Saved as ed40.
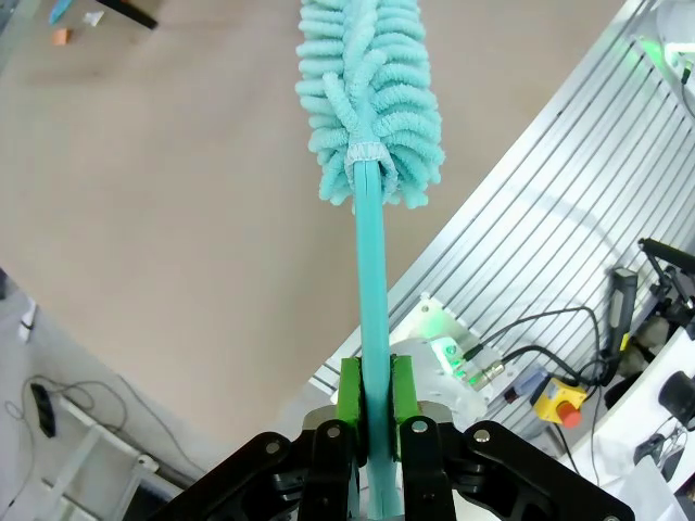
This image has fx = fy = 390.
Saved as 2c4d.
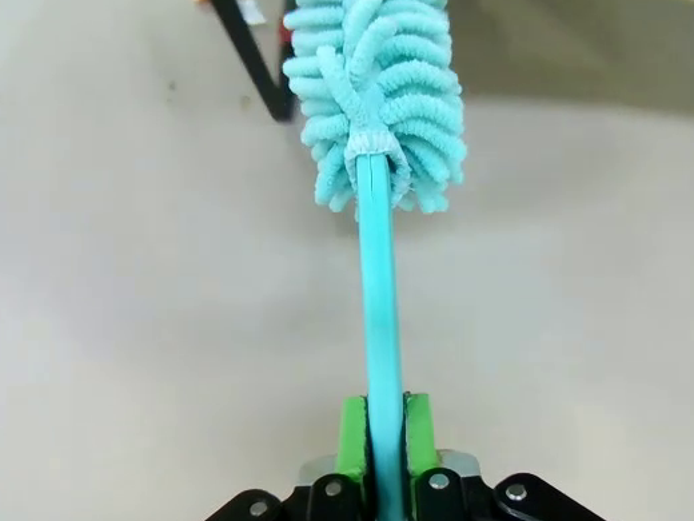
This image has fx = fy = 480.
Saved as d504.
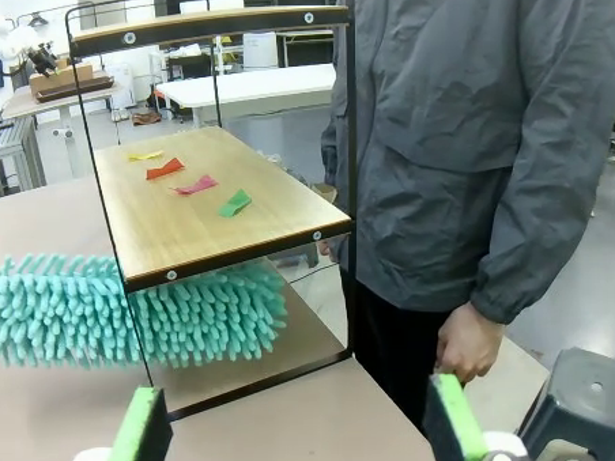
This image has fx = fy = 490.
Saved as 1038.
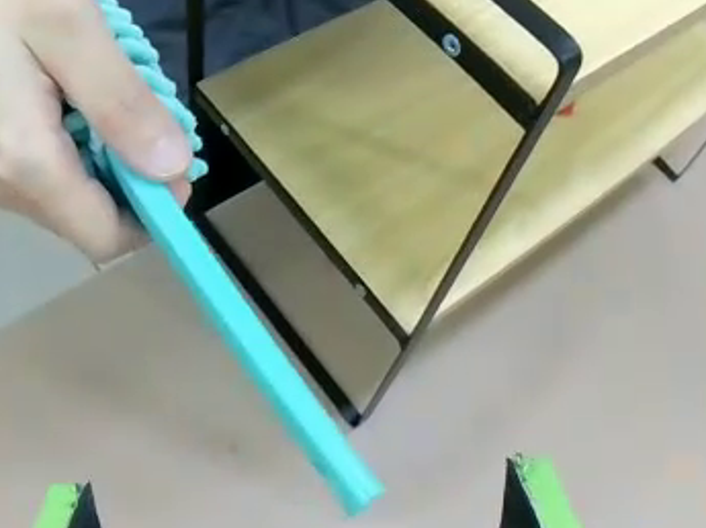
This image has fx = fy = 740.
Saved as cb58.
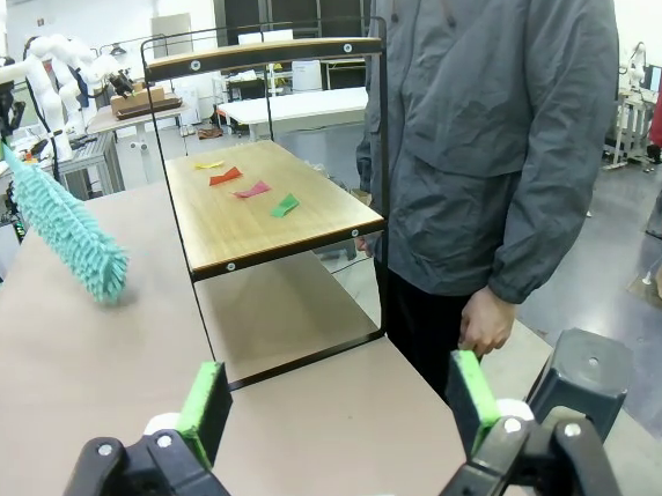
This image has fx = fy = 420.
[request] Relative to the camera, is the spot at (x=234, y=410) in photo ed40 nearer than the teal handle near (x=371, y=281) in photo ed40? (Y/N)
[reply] N
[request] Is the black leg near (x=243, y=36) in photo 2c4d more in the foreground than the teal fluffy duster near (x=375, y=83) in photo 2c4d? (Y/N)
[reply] N
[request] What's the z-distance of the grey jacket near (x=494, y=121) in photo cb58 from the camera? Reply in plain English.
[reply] It's about 46.1cm away.
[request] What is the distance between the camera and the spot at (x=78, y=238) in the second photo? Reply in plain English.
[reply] Estimated at 30.7cm.
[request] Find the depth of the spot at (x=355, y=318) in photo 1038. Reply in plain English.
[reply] Looks like 55.4cm.
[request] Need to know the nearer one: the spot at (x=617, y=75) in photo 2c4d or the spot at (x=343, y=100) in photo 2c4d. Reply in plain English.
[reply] Closer: the spot at (x=343, y=100) in photo 2c4d
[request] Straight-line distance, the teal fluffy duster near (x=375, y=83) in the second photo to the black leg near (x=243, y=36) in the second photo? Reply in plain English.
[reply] 9.1cm or so.
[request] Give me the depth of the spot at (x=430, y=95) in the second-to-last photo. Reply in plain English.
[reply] Around 45.5cm.
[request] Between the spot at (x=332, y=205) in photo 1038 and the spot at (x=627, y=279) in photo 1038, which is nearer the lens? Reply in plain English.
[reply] The spot at (x=332, y=205) in photo 1038 is nearer the lens.
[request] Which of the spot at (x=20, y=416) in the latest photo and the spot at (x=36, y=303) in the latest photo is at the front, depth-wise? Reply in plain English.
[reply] That would be the spot at (x=20, y=416) in the latest photo.
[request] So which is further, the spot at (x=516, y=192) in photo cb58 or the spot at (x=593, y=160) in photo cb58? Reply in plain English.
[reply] The farther one is the spot at (x=516, y=192) in photo cb58.
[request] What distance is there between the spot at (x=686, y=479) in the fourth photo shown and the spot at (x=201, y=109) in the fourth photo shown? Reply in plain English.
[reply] Best guess: 45.5cm.
